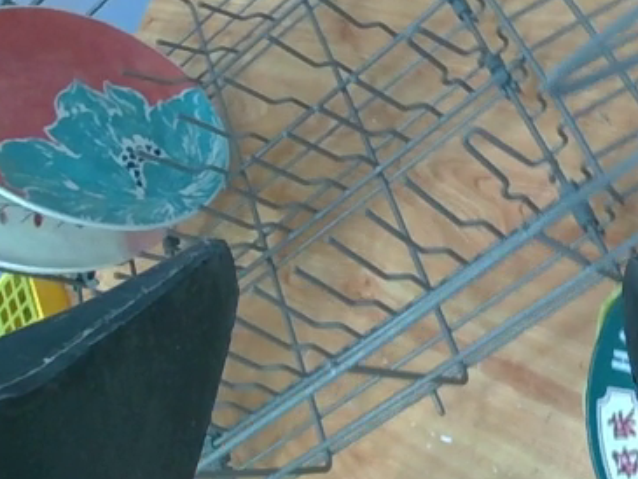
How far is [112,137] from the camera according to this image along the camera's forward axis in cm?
59.1

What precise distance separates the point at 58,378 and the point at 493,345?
1.335 ft

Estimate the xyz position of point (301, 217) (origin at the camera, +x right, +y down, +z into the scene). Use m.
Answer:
(-0.011, -0.018, 0.606)

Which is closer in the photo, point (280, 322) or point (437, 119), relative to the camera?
point (437, 119)

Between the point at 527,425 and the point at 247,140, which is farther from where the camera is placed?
the point at 247,140

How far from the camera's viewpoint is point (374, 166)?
1.771ft

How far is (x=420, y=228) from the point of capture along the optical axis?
532 mm

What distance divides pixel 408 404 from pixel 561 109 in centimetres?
22.0

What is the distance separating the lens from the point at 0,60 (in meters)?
0.567

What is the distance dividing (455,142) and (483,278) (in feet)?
0.339

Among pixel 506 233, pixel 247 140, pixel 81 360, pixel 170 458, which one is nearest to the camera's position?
pixel 81 360

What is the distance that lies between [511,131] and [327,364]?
0.210 metres

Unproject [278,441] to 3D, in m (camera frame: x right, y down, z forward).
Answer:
(-0.025, 0.143, 0.565)

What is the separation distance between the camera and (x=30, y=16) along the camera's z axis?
60.1cm

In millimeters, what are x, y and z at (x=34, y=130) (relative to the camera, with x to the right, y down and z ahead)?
(-193, -77, 556)

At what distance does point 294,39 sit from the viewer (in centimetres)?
66.2

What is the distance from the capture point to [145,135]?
2.001 feet

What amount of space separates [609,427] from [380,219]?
0.754 ft

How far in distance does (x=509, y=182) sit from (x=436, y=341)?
0.383 ft

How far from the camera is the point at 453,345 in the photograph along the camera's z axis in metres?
0.486

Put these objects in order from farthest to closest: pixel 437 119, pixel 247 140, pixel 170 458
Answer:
pixel 247 140 > pixel 437 119 > pixel 170 458

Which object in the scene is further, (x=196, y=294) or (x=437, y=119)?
(x=437, y=119)

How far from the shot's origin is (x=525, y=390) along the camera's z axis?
1.493 ft
